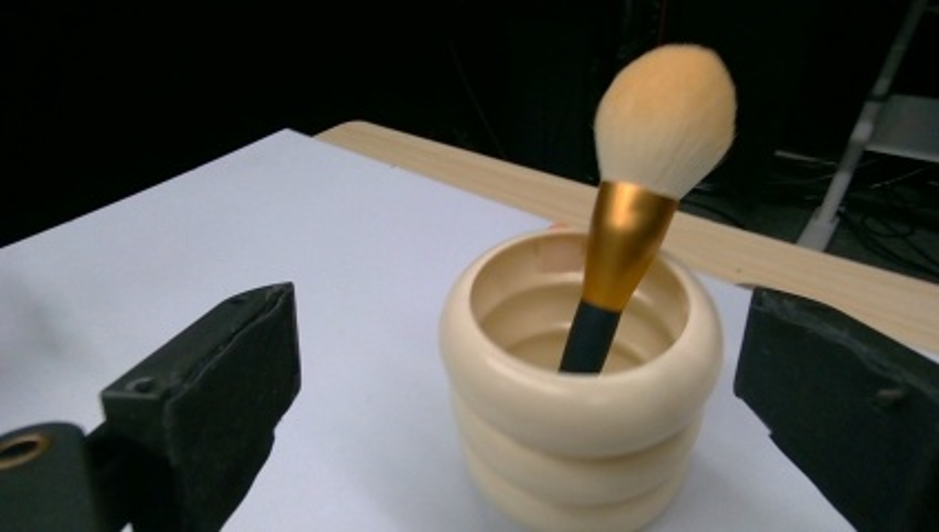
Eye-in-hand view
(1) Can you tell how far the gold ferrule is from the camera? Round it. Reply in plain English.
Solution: The z-distance from the camera to the gold ferrule is 17 cm.
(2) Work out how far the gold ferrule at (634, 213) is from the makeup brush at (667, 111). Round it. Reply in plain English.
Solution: The distance separating the gold ferrule at (634, 213) and the makeup brush at (667, 111) is roughly 4 cm.
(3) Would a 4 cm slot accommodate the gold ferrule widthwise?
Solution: yes
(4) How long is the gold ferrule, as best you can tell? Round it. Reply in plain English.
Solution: The estimated length of the gold ferrule is 5 cm.
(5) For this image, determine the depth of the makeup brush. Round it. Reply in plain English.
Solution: Relative to the camera, the makeup brush sits at a depth of 16 cm.
